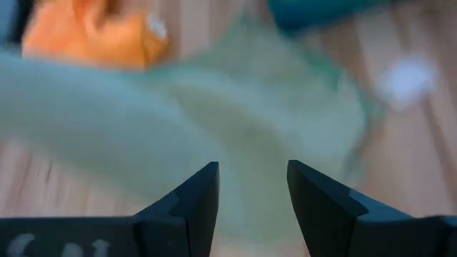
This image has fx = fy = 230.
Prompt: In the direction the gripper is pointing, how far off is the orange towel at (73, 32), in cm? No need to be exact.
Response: 31

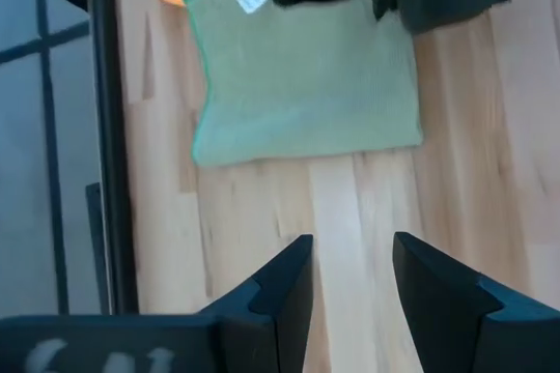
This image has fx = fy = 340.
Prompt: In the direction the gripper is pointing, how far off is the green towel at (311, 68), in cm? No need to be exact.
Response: 25

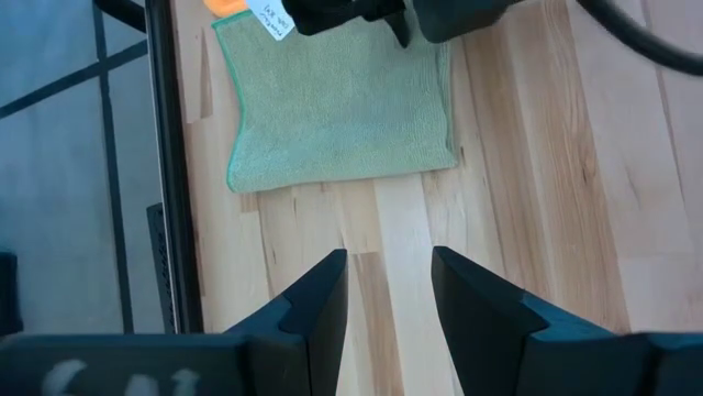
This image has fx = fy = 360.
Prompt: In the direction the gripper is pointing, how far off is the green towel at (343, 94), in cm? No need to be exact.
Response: 26

